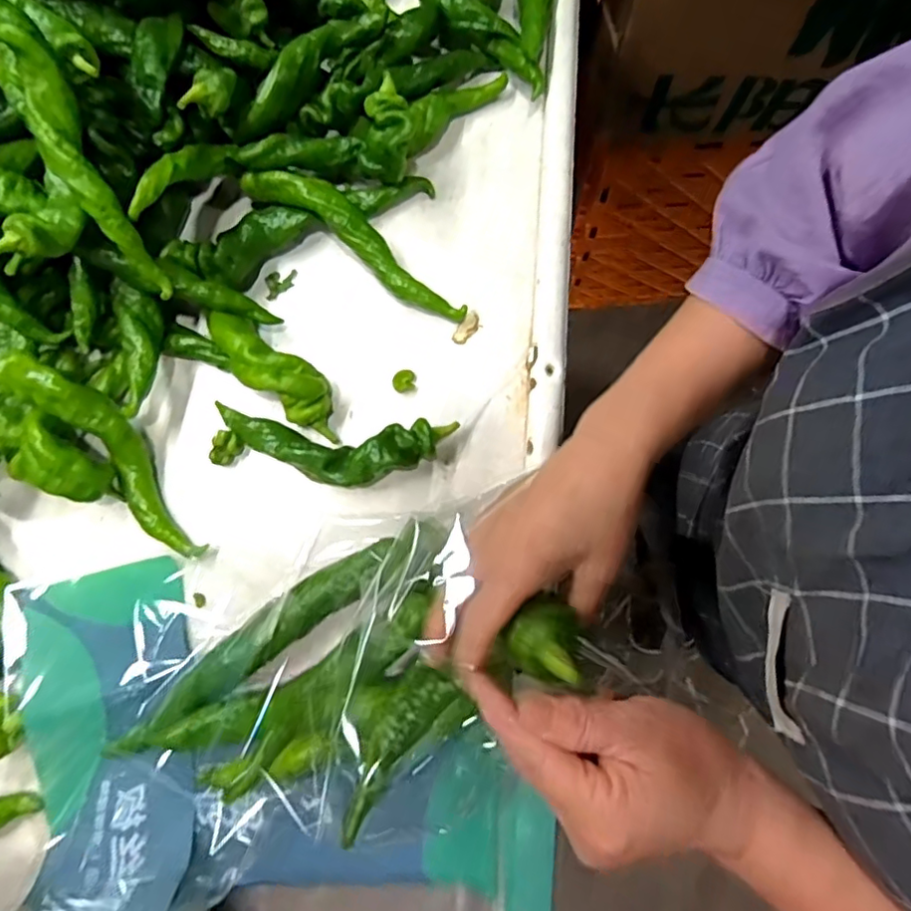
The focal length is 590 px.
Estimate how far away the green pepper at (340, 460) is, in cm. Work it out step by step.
Endpoints: (217, 408), (458, 427)
Actual span: about 17.6 cm
Span in the image = sqrt((458 - 217)^2 + (427 - 408)^2) = 242 px
Depth = focal length * actual span / span in the image = 590 * 17.6 / 242 = 42.9 cm
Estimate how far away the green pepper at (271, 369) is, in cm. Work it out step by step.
Endpoints: (206, 317), (330, 417)
Actual span: about 11.9 cm
Span in the image = sqrt((330 - 206)^2 + (417 - 317)^2) = 159 px
Depth = focal length * actual span / span in the image = 590 * 11.9 / 159 = 44.2 cm
